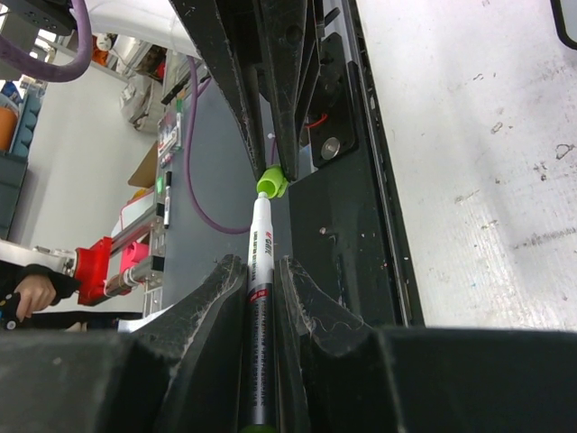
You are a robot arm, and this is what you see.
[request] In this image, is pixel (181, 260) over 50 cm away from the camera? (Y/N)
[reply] Y
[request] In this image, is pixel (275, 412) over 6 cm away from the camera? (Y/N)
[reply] Y
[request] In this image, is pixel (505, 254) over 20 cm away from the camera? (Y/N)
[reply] Y
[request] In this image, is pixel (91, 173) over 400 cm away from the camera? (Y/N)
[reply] N
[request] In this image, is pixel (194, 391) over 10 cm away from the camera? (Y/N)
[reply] N
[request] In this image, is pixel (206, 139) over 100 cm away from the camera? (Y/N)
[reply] N
